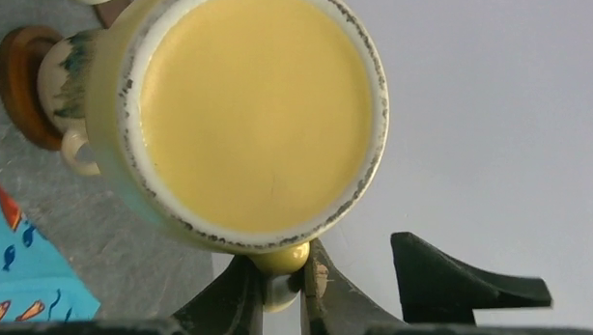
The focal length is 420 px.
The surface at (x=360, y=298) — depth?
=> 87 mm
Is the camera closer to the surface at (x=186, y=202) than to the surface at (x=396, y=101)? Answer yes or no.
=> Yes
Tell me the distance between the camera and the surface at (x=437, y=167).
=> 756 mm
